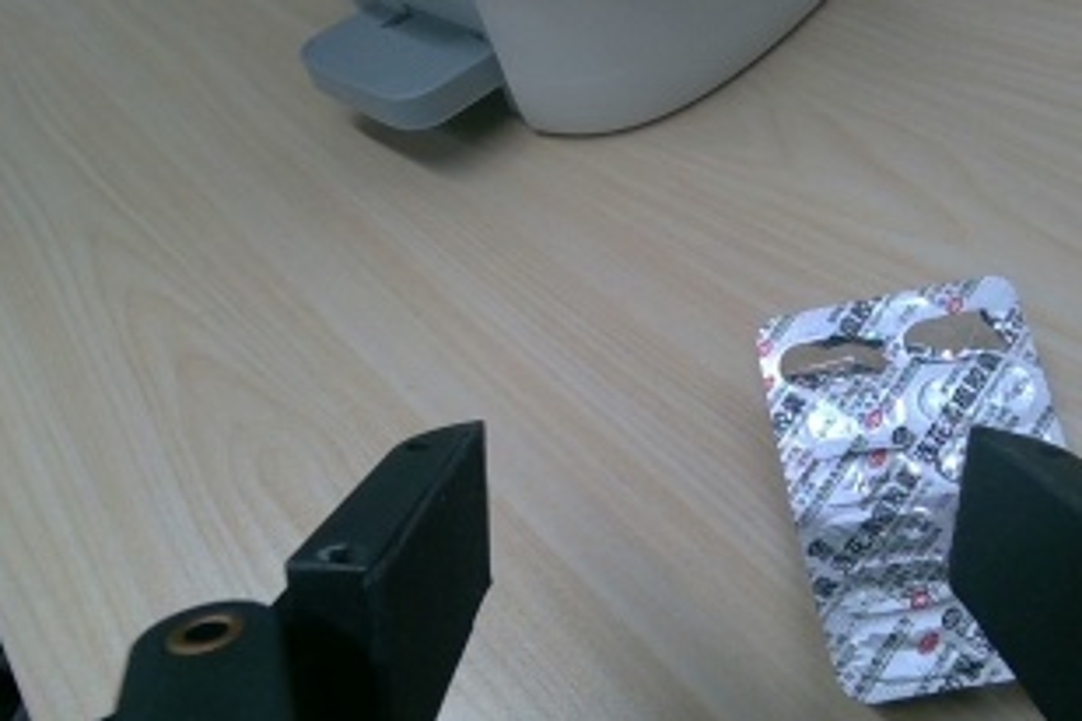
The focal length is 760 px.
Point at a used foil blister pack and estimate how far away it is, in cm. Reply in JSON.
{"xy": [901, 369], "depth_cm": 16.2}
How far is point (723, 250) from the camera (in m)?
0.21
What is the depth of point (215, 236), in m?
0.25
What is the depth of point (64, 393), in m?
0.22
